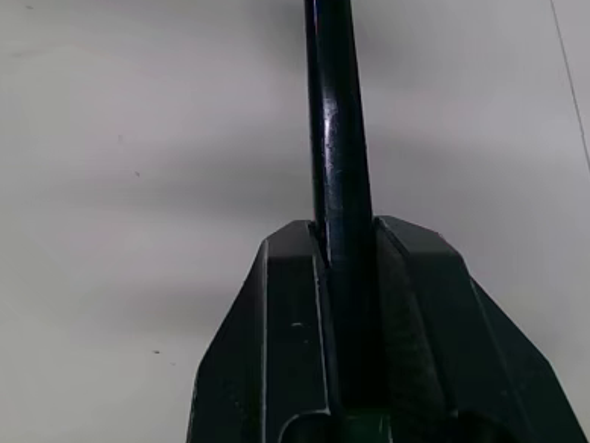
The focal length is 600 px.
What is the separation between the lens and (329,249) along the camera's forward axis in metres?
0.092

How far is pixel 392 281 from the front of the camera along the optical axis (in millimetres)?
80

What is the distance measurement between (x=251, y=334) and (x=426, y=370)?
0.020 metres

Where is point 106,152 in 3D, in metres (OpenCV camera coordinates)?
(-0.066, -0.024, 0.205)

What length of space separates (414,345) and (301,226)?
0.093ft

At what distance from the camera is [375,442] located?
8.5 centimetres

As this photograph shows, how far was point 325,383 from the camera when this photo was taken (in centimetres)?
6.3

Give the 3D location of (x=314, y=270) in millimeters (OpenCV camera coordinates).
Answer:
(2, 6, 76)

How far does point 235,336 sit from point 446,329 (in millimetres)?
24

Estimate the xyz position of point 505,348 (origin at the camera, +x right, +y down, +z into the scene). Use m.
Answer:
(0.023, 0.014, 0.067)

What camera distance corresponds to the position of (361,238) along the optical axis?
0.092 metres

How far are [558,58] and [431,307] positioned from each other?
306 mm

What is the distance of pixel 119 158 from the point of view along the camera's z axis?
20.6 centimetres

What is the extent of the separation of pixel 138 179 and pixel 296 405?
0.159m

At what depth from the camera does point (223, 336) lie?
2.73 inches

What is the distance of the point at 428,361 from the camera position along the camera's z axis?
0.065 m

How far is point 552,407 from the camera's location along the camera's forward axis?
63mm
